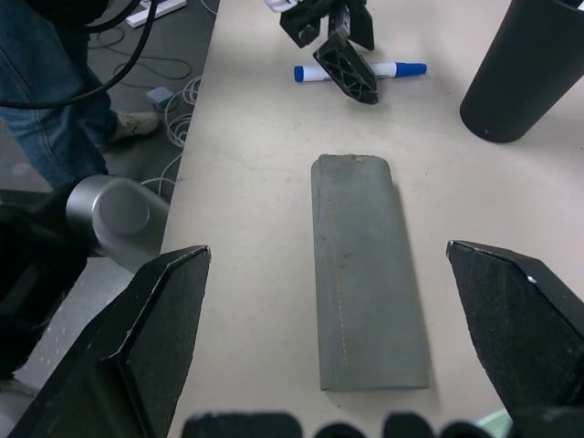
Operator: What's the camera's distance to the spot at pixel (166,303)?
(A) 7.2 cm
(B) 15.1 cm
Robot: A
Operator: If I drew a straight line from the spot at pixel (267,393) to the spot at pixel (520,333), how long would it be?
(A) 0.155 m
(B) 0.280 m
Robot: A
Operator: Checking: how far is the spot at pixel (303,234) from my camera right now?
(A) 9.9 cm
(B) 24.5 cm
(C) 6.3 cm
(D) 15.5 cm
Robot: B
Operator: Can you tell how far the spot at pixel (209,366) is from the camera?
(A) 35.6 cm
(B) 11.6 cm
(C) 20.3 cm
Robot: C
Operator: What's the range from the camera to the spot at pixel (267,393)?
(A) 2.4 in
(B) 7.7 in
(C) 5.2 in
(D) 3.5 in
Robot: B
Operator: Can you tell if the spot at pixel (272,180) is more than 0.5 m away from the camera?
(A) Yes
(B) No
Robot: B
